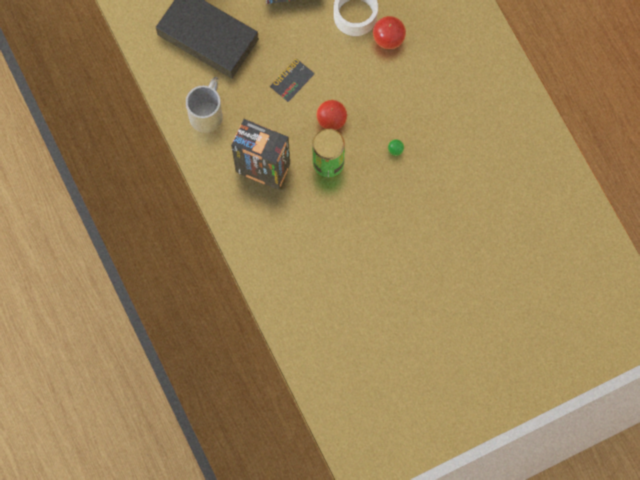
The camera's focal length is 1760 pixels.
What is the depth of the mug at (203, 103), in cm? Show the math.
Actual span ≈ 10.0 cm
Opposite edges: (201, 86), (207, 132)
Apparent span = sqrt((207 - 201)^2 + (132 - 86)^2) = 46 px
Depth = focal length * actual span / apparent span = 1760 * 10.0 / 46 = 382.6 cm
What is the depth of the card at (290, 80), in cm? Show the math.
Actual span ≈ 8.2 cm
Opposite edges: (279, 94), (304, 66)
Apparent span = sqrt((304 - 279)^2 + (94 - 66)^2) = 38 px
Depth = focal length * actual span / apparent span = 1760 * 8.2 / 38 = 379.8 cm
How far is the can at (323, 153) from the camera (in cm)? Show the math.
Actual span ≈ 6.4 cm
Opposite edges: (312, 153), (344, 153)
Apparent span = 344 - 312 = 32 px
Depth = focal length * actual span / apparent span = 1760 * 6.4 / 32 = 352.0 cm
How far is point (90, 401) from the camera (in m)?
4.233
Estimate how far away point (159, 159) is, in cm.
440.0
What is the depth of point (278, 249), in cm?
360.4
